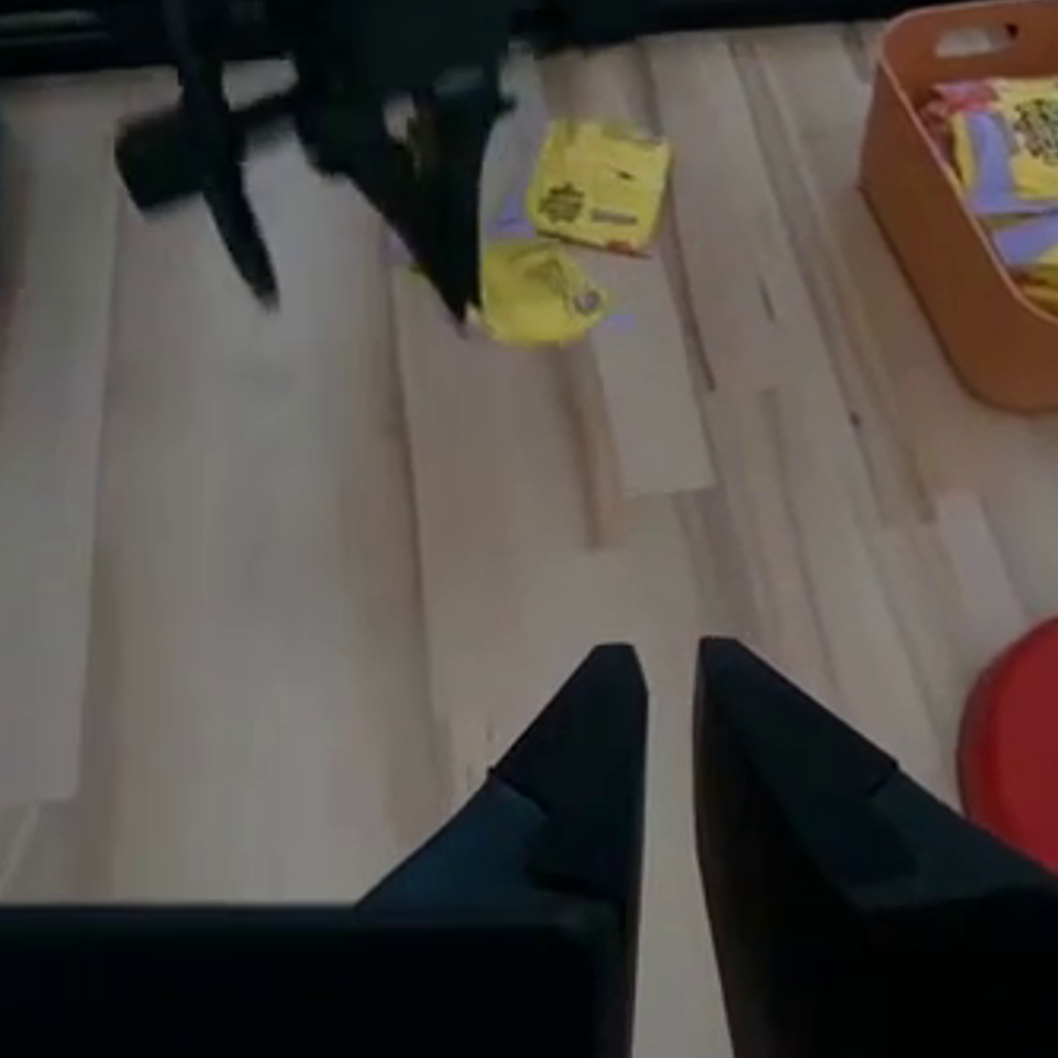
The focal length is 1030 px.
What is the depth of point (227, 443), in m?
0.467
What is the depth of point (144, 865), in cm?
37.9
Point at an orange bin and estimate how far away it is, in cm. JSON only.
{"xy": [1030, 360], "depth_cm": 44.8}
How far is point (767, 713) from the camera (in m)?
0.086
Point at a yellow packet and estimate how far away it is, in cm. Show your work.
Position in the image: (602, 169)
Edge pixels: (539, 169), (663, 199)
Span in the image = √((663 - 539)² + (199 - 169)²) = 128 px
Physical span ≈ 6.7 cm
Distance = focal length · physical span / span in the image = 1030 · 6.7 / 128 = 53.9 cm
